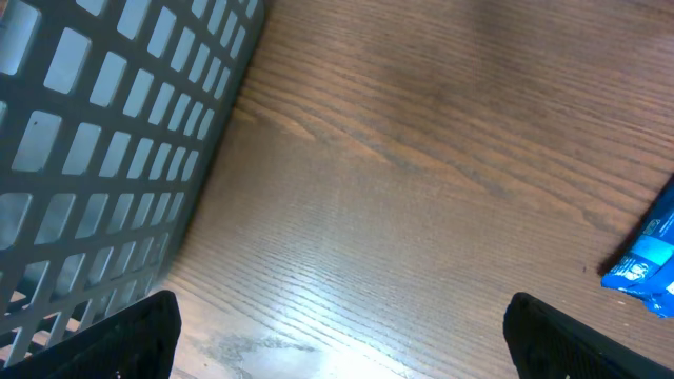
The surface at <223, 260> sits 33.1 centimeters from the camera.
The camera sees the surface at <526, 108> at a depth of 30.0 centimeters.
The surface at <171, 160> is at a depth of 25.0 centimeters.
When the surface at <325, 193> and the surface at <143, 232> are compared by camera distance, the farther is the surface at <325, 193>.
